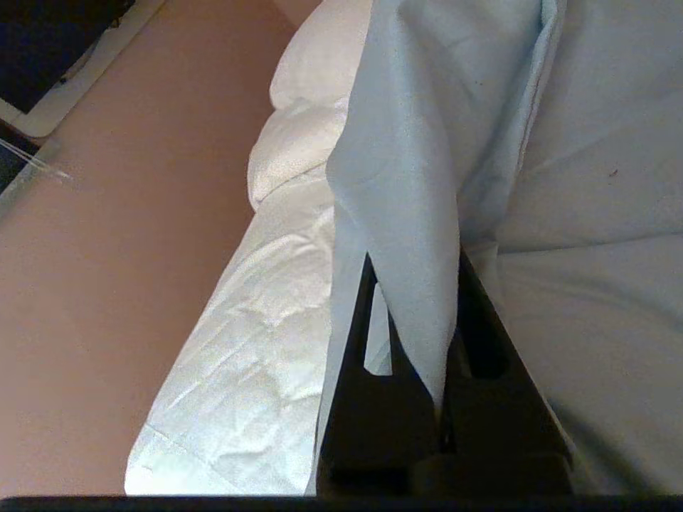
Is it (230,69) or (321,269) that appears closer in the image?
(321,269)

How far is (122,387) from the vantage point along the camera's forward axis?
5.880 feet

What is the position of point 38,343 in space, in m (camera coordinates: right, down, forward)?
(-1.024, 0.295, 1.632)

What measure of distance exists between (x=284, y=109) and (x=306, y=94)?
16.7 cm

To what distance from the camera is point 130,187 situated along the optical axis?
6.087 feet

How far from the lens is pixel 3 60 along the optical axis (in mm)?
1559

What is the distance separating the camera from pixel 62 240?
169.6 centimetres

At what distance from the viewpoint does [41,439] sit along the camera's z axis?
5.319ft

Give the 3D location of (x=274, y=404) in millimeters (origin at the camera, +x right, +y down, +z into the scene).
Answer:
(-114, 254, 791)

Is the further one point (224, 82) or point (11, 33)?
point (224, 82)

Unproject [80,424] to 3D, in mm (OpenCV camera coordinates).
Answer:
(-925, 598, 1697)

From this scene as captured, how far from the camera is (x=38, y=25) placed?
63.94 inches

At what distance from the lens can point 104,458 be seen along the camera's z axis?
173.5 centimetres

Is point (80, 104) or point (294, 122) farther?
point (80, 104)

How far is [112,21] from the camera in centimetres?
178.4

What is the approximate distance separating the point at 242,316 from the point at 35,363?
1017 mm

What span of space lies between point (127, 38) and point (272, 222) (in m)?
1.20

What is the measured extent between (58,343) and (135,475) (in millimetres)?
892

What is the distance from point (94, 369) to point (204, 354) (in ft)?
2.99

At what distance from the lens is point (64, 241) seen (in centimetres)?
169.9

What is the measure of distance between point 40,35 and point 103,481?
62.18 inches

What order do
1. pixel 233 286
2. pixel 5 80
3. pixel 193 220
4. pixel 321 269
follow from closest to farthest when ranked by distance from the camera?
pixel 321 269 < pixel 233 286 < pixel 5 80 < pixel 193 220

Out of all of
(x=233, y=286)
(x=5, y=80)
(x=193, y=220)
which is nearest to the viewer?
(x=233, y=286)
